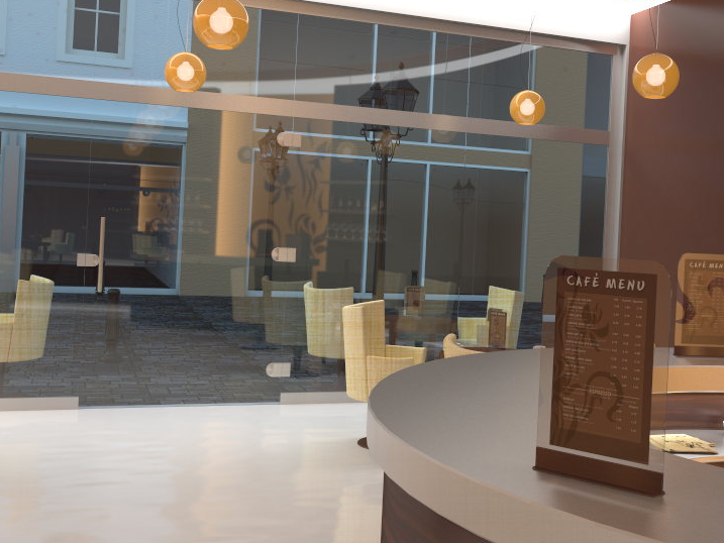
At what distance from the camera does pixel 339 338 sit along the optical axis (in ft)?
26.3

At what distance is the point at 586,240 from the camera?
342 inches

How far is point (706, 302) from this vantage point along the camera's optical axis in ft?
11.6

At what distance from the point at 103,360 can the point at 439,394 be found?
547 cm

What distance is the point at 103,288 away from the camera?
7.41 metres

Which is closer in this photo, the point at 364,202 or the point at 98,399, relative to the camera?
the point at 98,399

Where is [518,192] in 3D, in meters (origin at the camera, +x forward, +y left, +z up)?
(8.45, -1.49, 0.76)

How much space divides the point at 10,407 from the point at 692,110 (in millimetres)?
6174

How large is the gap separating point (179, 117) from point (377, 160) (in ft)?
5.77

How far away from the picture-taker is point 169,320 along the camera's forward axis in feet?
24.9

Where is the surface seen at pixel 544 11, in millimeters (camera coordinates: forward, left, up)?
(8328, -1737, 2473)

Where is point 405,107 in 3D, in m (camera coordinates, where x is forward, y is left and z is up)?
(8.07, -0.40, 1.49)

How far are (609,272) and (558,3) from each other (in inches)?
289

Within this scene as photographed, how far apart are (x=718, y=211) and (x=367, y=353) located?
3288 millimetres

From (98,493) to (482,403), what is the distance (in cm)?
345

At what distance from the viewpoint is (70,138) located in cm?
727

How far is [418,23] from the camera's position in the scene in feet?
26.4

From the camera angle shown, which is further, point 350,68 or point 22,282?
point 350,68

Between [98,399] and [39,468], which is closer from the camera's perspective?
[39,468]

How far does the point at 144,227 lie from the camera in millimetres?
7474

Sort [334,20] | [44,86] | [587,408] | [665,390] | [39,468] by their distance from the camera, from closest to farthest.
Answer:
[665,390]
[587,408]
[39,468]
[44,86]
[334,20]

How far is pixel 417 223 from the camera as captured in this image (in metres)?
8.17

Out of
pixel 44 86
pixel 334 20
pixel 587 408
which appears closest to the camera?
pixel 587 408
